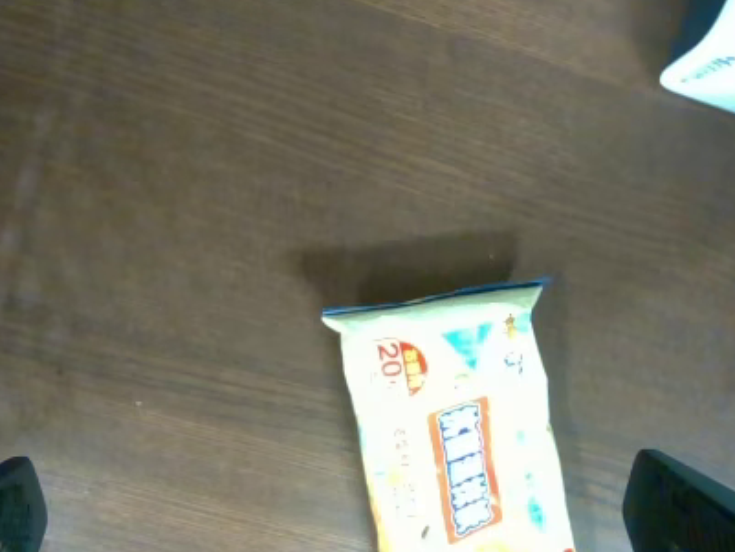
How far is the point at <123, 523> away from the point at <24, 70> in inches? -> 11.3 inches
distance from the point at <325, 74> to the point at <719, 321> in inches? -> 12.3 inches
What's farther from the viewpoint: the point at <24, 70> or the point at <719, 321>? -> the point at <719, 321>
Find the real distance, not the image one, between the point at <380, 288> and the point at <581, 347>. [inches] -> 5.6 inches
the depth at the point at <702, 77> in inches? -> 14.9 inches
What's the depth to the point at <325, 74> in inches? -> 14.7 inches
